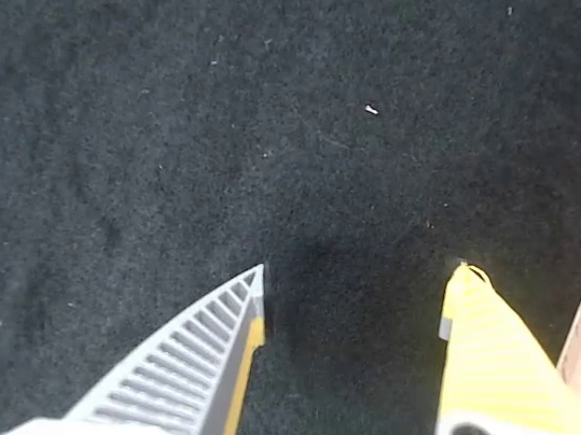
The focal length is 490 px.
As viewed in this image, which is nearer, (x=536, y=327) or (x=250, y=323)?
(x=250, y=323)

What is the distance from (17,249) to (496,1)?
14.8 cm

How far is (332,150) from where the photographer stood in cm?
13.5

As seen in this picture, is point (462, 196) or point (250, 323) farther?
point (462, 196)

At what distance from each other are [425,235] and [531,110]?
0.147ft

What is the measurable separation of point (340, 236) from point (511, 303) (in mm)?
51

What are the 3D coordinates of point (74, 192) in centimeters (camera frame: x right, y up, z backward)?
(-6.0, 0.7, -13.6)

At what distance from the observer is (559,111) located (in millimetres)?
133

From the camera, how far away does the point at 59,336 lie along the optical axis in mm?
139

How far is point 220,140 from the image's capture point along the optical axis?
0.135m

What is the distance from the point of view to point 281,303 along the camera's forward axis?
137mm

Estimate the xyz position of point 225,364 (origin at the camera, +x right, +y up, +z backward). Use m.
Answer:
(-0.012, -0.028, -0.093)

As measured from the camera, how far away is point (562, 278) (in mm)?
136

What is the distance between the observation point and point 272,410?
0.458 feet

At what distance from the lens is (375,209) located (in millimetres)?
135

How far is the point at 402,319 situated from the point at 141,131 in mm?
89

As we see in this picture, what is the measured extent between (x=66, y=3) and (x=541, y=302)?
0.505 feet

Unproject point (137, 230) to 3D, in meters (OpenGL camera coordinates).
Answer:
(-0.043, -0.004, -0.137)

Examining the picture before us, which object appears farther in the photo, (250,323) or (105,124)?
(105,124)

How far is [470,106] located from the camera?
0.134m

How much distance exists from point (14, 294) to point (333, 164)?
96mm
